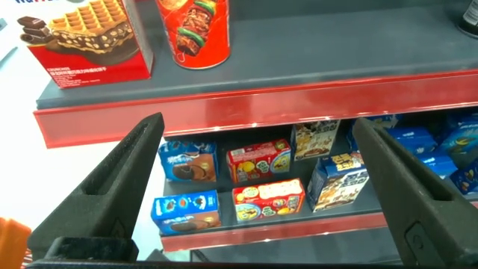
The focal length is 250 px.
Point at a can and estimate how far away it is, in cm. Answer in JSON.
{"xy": [195, 19], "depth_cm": 23.1}
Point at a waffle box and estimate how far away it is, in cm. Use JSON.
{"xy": [82, 34], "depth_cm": 21.6}
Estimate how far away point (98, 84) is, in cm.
25.8
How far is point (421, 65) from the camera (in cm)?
25.8
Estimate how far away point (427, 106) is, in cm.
26.7
